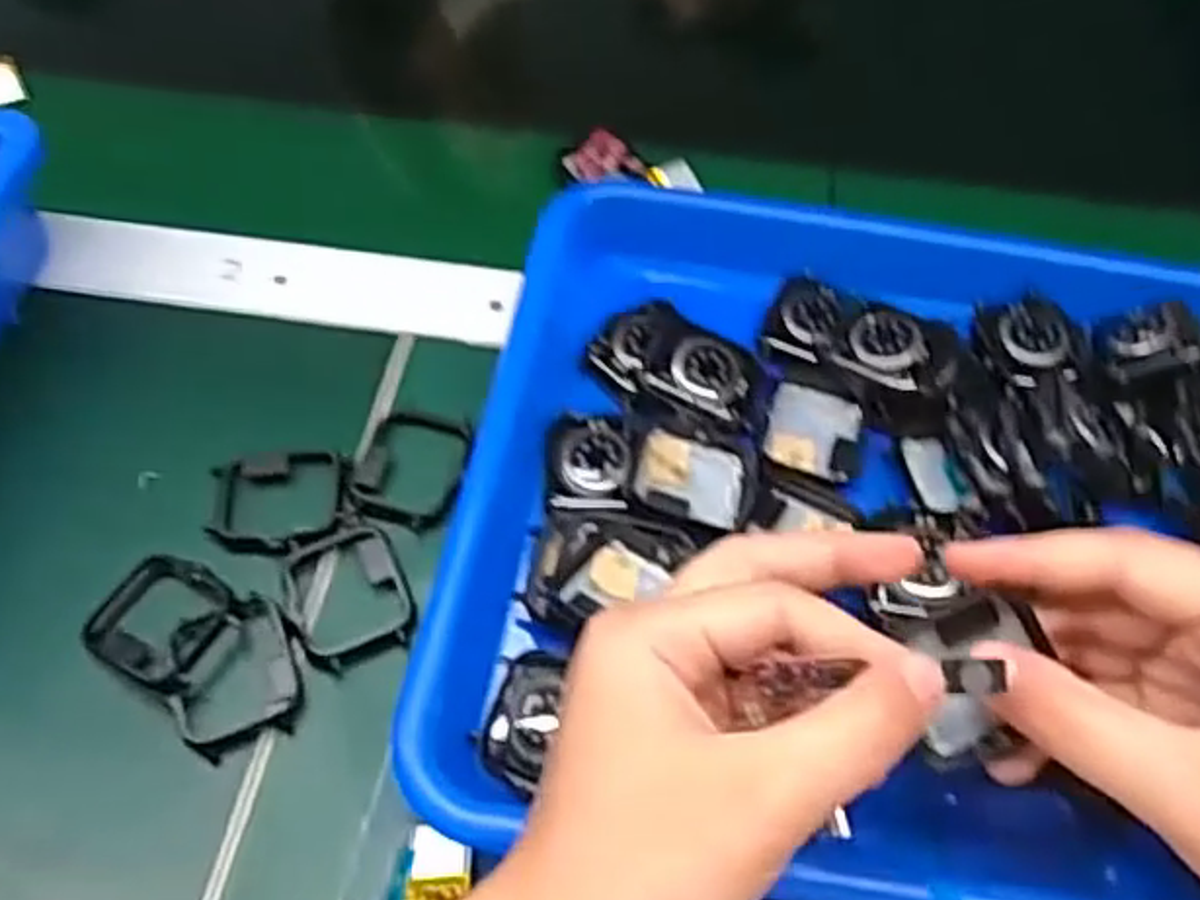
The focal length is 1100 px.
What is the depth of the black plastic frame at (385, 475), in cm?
39.0
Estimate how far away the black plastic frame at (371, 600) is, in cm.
36.2
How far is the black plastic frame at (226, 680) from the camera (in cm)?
34.3
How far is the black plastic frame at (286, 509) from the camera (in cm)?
38.0
